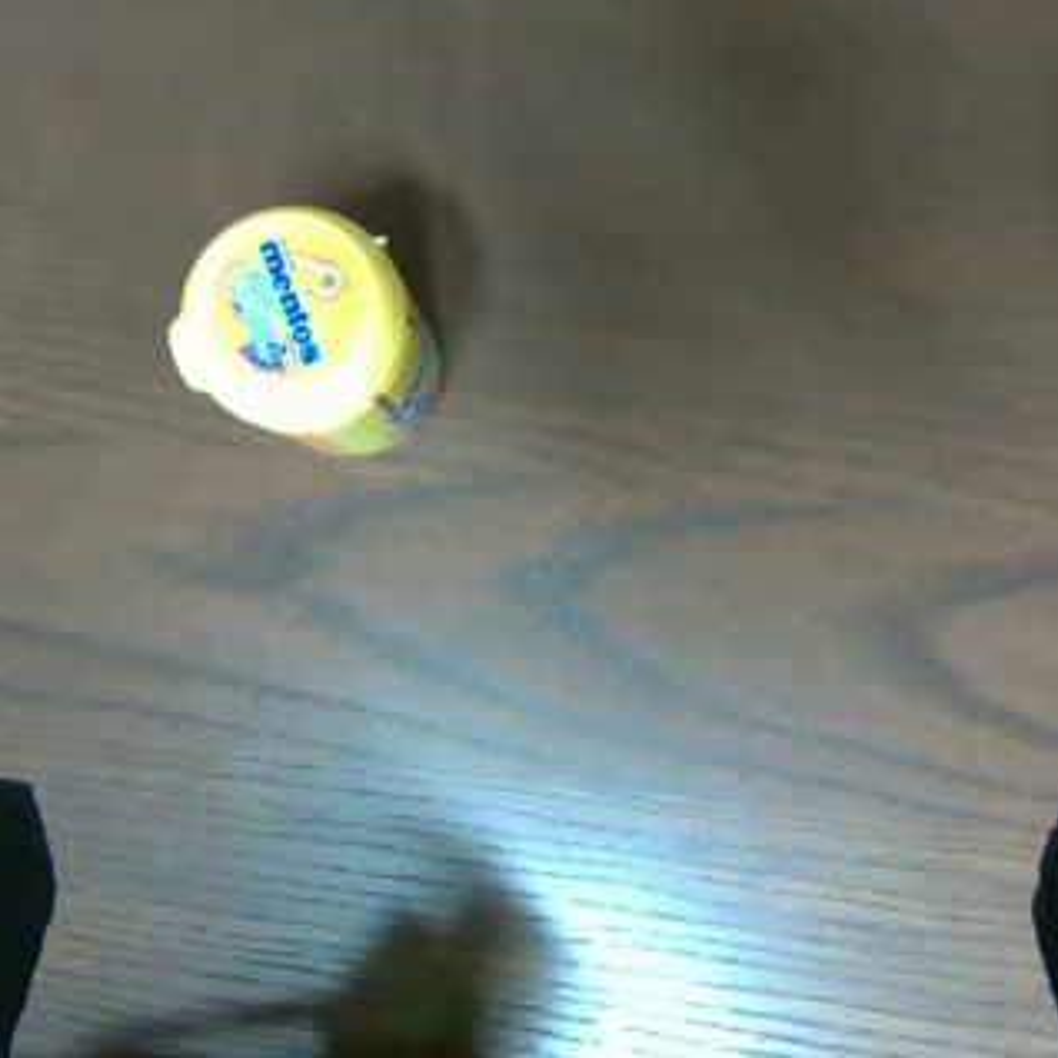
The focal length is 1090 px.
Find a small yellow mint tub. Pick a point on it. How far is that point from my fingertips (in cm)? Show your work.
Where the fingertips would meet: at (522, 844), depth ~ 9.5 cm
Small yellow mint tub: at (301, 331), depth ~ 26.2 cm
Ahead = object depth - fingertip depth = 26.2 - 9.5 = 16.7 cm
Right of the fingertips ~ -5.5 cm
Down from the fingertips ~ -6.5 cm
Straight-line distance = sqrt(ahead**2 + right**2 + down**2) = sqrt(16.7**2 + (-5.5)**2 + (-6.5)**2) = 18.7 cm
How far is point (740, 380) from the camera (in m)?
0.350
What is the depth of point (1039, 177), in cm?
35.2
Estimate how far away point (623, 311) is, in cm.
35.4
